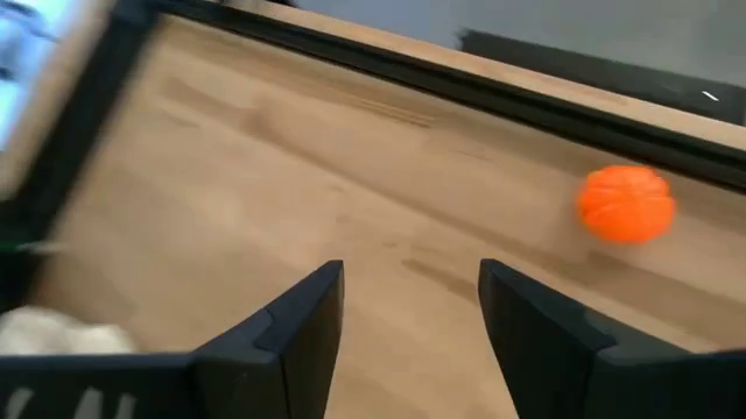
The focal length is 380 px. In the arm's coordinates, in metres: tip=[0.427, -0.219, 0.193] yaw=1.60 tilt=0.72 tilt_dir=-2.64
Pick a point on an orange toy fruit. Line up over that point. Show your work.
Orange toy fruit: at (625, 201)
Spot straight below the gripper: (489, 301)
Offset right in the image ~ 0.091 m
Offset up in the image ~ 0.058 m
Image right, in the arm's axes = (cos(yaw), sin(yaw)) = (cos(1.60), sin(1.60)) = (-0.029, 1.000)
Image up, in the arm's axes = (-sin(yaw), cos(yaw)) = (-1.000, -0.029)
Move = offset right * image right + offset up * image up = 0.091 * (-0.029, 1.000) + 0.058 * (-1.000, -0.029) = (-0.061, 0.089) m
Target = tip + move = (0.427, -0.219) + (-0.061, 0.089) = (0.366, -0.130) m
Distance to move = sqrt((-0.061)**2 + 0.089**2) = 0.108 m
Already lined up (within 0.02 m)? 0.108 >= 0.02, so no
